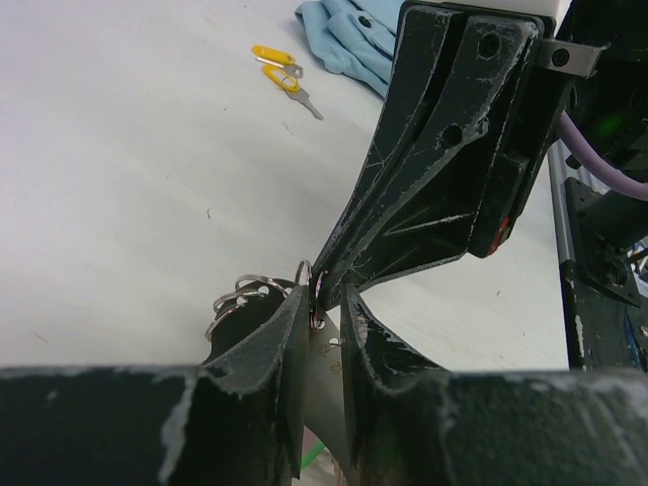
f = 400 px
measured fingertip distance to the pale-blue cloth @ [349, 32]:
0.41 metres
